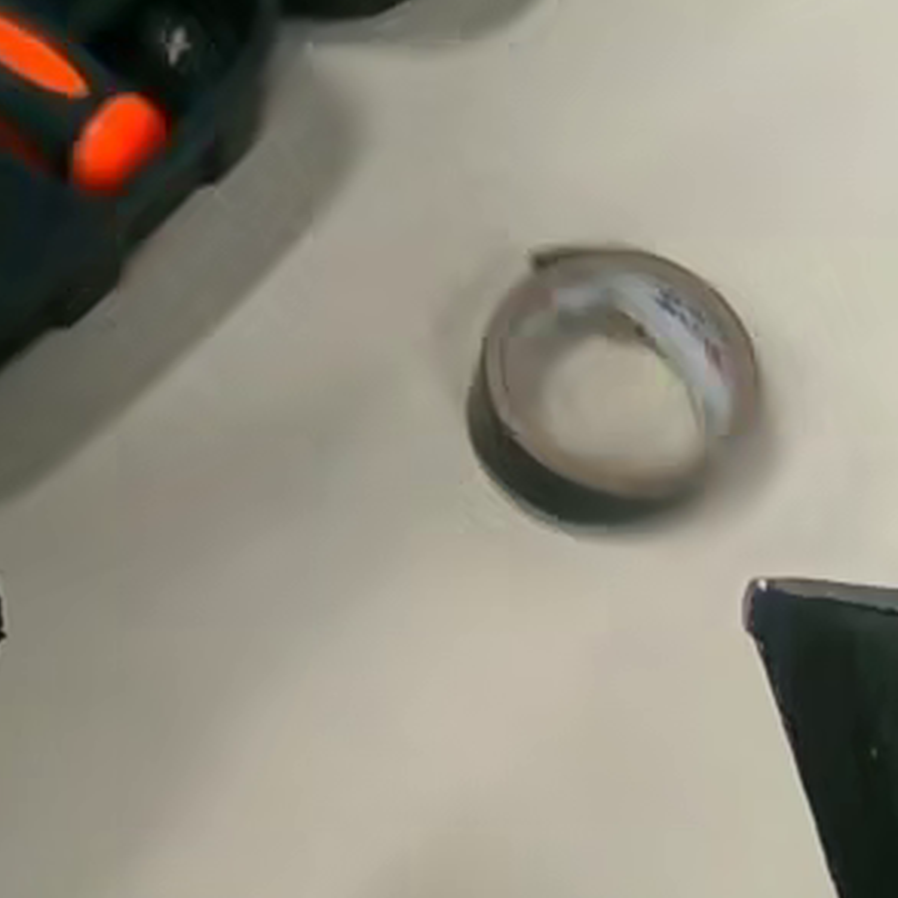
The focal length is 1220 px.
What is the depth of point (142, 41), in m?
0.251
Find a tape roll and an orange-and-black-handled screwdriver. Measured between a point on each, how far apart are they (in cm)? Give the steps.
Tape roll: pixel (580, 298), depth ≈ 23.3 cm
Orange-and-black-handled screwdriver: pixel (16, 78), depth ≈ 23.3 cm
Gap across the image ≈ 11.6 cm
Depth gap = 23.3 - 23.3 = 0.0 cm
Total distance = sqrt(gap across the image^2 + depth gap^2) = sqrt(11.6^2 + 0.0^2) = 11.6 cm
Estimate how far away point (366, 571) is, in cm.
21.9
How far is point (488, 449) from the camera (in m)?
0.231
